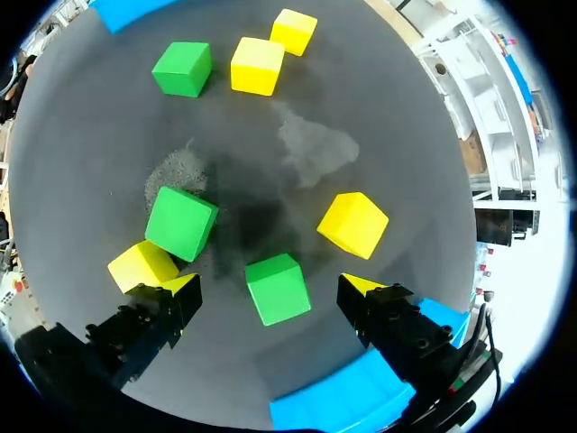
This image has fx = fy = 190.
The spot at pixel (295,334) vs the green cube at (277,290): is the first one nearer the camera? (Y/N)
N
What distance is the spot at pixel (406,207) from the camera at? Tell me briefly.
135 mm, roughly.
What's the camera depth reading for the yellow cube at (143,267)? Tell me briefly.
About 80 mm.
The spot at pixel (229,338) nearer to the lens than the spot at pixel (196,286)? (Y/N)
N
